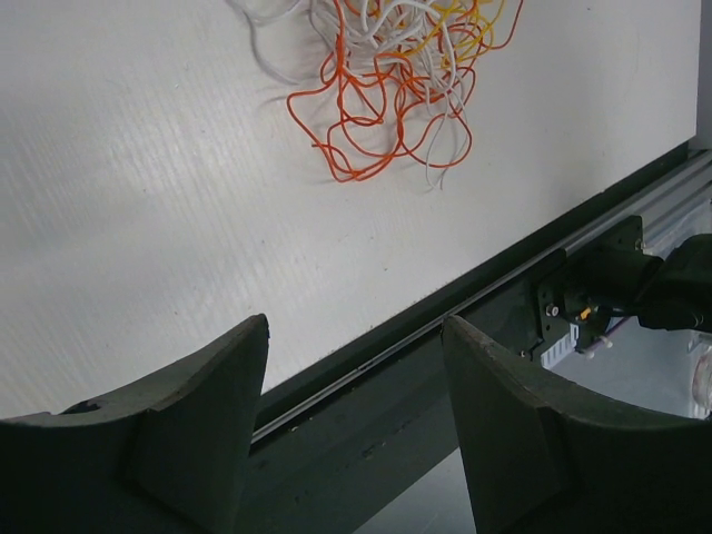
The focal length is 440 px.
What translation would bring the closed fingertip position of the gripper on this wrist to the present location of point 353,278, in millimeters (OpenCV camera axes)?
(-3, -14, 177)

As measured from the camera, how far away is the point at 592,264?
463mm

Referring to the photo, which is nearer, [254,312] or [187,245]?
[187,245]

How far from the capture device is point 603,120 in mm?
452

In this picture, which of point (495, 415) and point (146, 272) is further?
point (146, 272)

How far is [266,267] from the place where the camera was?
0.288m

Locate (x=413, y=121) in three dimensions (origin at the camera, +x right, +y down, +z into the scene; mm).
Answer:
(40, -113, 324)

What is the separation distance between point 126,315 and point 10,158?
9.5 centimetres

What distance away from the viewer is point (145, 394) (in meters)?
0.082

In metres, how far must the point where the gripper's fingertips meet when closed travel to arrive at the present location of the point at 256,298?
0.154

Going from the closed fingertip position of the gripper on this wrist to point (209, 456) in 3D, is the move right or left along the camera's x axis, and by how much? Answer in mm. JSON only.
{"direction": "left", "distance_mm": 30}

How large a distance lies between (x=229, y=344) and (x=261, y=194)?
0.585 ft

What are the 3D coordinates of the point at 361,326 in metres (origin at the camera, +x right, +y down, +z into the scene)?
(0.002, 0.041, 0.340)

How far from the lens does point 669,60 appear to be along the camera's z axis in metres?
0.497

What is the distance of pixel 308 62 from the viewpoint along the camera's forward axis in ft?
0.896

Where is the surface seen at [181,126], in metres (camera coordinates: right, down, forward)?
(-0.099, -0.083, 0.243)

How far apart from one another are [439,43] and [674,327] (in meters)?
0.322

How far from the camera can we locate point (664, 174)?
0.570 m

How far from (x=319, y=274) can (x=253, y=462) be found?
143 millimetres

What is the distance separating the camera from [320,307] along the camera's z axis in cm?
31.7

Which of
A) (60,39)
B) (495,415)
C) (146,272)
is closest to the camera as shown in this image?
(495,415)

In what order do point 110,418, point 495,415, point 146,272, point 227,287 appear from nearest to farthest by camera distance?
point 110,418, point 495,415, point 146,272, point 227,287

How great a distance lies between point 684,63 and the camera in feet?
1.696

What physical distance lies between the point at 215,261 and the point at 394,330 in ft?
0.524

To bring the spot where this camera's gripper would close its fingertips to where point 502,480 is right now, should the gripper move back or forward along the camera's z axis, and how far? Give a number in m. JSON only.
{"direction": "back", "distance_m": 0.060}

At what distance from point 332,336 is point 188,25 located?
217mm

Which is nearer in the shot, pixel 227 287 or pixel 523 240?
pixel 227 287
